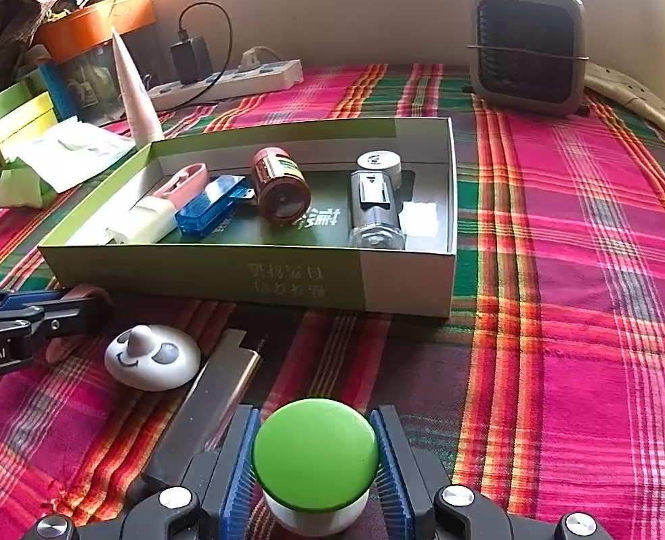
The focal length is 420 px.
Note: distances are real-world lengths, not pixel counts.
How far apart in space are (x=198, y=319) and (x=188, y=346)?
0.095 feet

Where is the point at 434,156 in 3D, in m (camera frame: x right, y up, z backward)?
(0.071, 0.079, -0.276)

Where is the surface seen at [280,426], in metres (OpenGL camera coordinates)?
(-0.013, -0.041, -0.104)

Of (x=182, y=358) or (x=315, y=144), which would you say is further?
(x=315, y=144)

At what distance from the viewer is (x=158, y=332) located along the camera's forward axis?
170mm

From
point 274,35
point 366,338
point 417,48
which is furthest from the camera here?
point 274,35

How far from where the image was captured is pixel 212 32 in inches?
25.50

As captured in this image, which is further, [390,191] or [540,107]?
[540,107]

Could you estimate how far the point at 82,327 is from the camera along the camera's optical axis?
18.2 centimetres

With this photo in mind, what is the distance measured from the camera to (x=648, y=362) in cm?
13.9

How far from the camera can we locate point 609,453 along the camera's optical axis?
0.379ft

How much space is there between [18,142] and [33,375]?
560mm

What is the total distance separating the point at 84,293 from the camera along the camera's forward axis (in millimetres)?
197

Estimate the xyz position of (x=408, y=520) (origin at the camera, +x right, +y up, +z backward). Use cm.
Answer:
(1.5, -4.6, -6.6)

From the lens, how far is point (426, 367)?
158mm

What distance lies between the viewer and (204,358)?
0.580ft

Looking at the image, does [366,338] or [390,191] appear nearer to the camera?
[366,338]

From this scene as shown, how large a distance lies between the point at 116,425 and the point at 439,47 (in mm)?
602

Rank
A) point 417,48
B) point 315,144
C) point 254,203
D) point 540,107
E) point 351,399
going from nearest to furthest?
1. point 351,399
2. point 254,203
3. point 315,144
4. point 540,107
5. point 417,48

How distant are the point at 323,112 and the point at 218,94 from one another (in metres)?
0.202

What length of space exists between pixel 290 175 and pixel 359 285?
0.087 meters

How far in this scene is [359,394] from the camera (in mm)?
153

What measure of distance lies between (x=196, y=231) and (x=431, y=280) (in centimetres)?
15.0
